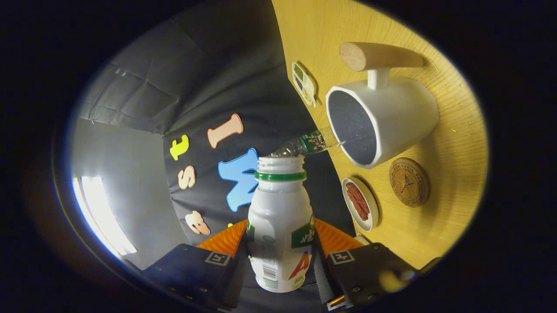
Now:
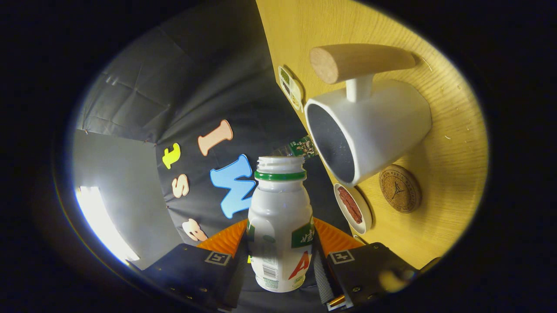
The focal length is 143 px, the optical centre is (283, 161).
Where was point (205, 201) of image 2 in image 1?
[211, 193]
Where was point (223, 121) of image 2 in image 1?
[234, 115]
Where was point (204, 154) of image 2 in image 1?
[213, 146]
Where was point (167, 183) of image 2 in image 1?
[173, 175]
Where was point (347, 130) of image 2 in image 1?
[371, 112]
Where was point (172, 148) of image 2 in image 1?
[181, 140]
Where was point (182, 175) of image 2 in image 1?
[190, 167]
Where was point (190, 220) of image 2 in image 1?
[194, 212]
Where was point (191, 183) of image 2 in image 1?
[198, 175]
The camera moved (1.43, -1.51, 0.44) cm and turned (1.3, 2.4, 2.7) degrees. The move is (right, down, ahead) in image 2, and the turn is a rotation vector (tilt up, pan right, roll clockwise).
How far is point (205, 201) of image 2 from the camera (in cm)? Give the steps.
In image 1: (211, 193)
Lens distortion: too large to triangulate
Depth ≈ 77.3 cm
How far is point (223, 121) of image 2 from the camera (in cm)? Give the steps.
In image 1: (234, 115)
Lens distortion: too large to triangulate
Depth ≈ 79.2 cm
